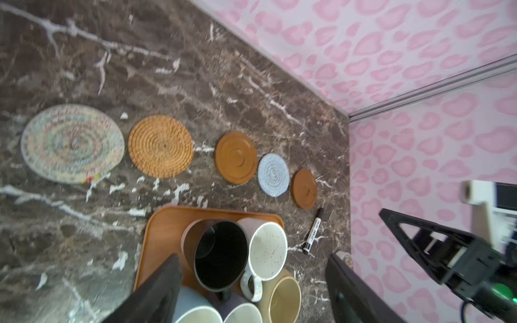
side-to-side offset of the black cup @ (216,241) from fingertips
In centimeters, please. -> left 6.8
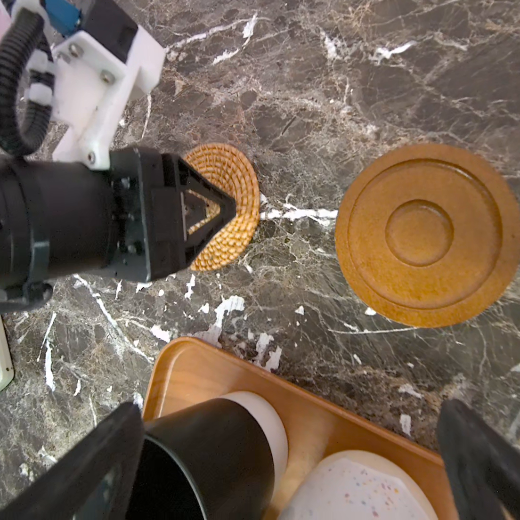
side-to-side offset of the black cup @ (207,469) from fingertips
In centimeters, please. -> left 3.8
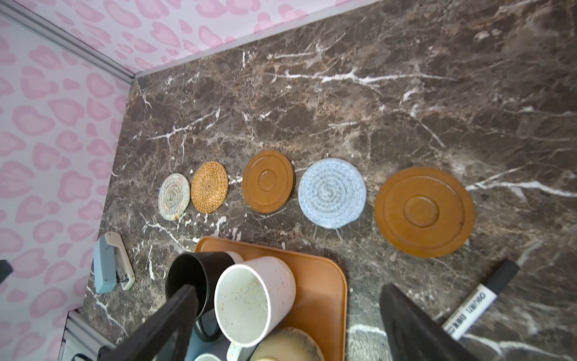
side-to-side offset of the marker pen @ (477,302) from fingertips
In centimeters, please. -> right 21.2
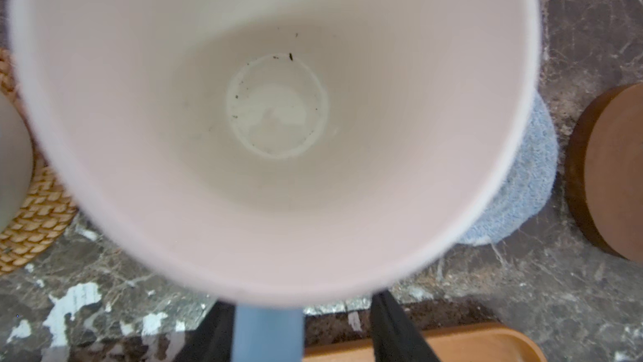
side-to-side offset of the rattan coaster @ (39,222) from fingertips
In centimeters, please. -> left 12.4
